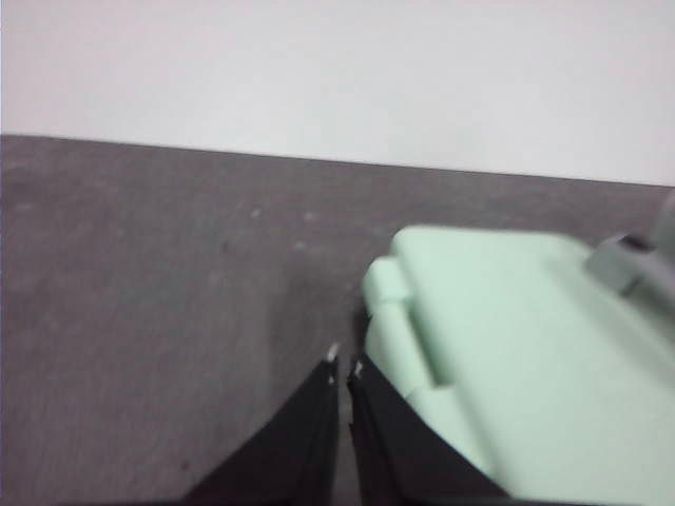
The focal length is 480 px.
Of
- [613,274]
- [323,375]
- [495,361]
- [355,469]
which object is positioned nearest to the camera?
[323,375]

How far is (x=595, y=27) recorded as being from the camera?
2.230 ft

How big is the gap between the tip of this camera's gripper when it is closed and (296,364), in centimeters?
24.1

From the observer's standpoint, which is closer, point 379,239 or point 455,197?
point 379,239

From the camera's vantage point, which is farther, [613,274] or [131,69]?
[131,69]

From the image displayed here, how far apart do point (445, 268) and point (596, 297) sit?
100 mm

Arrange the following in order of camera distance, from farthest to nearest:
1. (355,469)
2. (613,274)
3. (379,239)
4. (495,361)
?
(379,239) → (613,274) → (355,469) → (495,361)

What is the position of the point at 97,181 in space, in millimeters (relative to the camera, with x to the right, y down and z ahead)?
(-290, -84, 563)

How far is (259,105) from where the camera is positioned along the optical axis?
67.2cm

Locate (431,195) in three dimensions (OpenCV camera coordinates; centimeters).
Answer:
(12.0, -8.1, 66.7)

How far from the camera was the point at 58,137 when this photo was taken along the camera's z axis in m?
0.657

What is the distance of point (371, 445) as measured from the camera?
85mm

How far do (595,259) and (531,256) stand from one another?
0.043 m

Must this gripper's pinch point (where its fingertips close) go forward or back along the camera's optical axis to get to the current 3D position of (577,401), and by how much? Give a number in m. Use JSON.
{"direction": "forward", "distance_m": 0.112}

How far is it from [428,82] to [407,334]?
1.659 ft

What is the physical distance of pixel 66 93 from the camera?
62.7 centimetres

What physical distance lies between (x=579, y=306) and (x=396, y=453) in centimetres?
27.3

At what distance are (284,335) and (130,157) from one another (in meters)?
0.395

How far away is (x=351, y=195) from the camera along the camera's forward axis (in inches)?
24.80

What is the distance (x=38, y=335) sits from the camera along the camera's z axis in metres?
0.345

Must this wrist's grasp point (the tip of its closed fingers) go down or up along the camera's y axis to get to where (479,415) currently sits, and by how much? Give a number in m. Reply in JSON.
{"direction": "down", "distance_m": 0.046}

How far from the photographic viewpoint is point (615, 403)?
0.773 ft

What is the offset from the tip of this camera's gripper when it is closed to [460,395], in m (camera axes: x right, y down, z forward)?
(0.056, 0.041, 0.115)

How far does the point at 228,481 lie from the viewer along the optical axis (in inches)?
2.78

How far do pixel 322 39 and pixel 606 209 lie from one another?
0.474 m

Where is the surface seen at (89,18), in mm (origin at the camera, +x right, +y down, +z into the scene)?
(-311, -286, 584)
